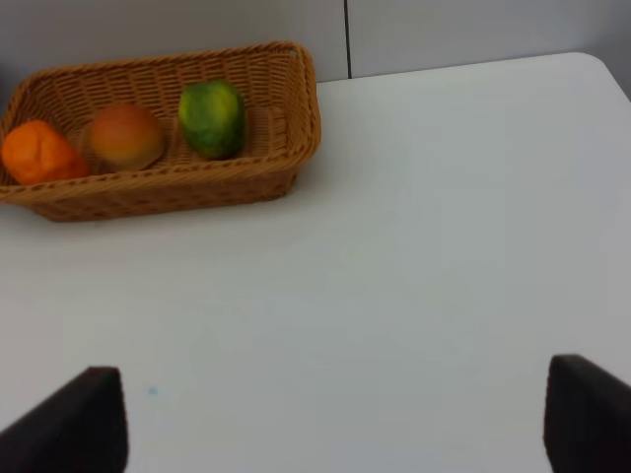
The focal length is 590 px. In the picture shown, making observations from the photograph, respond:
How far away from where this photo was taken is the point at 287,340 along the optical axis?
17.47 inches

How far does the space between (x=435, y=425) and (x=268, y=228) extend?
0.747 ft

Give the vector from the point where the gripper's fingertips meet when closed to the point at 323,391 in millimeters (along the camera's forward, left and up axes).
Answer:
(292, -2, -74)

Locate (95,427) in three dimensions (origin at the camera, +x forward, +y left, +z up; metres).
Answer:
(0.106, 0.038, -0.033)

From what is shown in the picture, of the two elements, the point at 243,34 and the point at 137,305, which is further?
the point at 243,34

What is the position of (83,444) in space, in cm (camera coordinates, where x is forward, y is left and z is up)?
(10.2, 3.9, -3.5)

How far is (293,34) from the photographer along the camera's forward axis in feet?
2.098

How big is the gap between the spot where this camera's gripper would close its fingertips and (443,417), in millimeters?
294

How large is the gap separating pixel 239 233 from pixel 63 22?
0.298 metres

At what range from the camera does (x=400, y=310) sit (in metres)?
0.453

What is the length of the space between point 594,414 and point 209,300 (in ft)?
1.316

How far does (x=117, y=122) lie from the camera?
0.550 meters

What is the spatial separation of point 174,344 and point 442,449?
208 mm

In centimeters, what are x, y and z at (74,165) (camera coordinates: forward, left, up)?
(52.8, 21.1, 6.7)

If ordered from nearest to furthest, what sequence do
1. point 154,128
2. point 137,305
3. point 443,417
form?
point 443,417
point 137,305
point 154,128

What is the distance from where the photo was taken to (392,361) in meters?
0.423

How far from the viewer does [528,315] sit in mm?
438

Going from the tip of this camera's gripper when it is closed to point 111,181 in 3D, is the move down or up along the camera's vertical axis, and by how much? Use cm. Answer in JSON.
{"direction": "up", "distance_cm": 7.8}

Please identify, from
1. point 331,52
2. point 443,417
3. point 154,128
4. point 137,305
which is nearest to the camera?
point 443,417

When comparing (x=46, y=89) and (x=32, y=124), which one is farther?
(x=46, y=89)

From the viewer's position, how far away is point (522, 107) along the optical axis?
616mm

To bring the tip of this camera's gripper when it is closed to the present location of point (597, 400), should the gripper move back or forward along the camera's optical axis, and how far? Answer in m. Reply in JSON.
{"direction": "back", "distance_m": 0.022}

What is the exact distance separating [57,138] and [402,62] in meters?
0.374

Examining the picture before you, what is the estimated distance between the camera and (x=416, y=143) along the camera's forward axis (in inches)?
23.35

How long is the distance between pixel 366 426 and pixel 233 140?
0.953 ft

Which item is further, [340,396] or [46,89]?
[46,89]

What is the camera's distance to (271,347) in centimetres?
44.1
